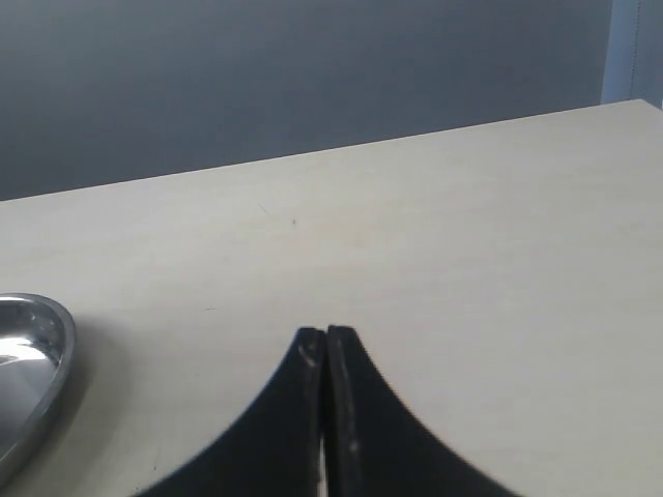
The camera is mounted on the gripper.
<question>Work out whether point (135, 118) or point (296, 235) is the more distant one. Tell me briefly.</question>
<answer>Point (135, 118) lies farther out.</answer>
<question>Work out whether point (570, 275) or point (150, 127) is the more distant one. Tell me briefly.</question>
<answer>Point (150, 127) lies farther out.</answer>
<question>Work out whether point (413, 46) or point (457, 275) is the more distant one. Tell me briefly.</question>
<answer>Point (413, 46) lies farther out.</answer>
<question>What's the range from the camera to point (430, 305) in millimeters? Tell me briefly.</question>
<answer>I'd say 373 mm.</answer>
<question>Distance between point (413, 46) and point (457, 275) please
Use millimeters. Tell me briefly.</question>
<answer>My estimate is 550 mm.</answer>
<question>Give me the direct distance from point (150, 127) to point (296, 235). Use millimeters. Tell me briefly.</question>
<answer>That's roughly 551 mm.</answer>
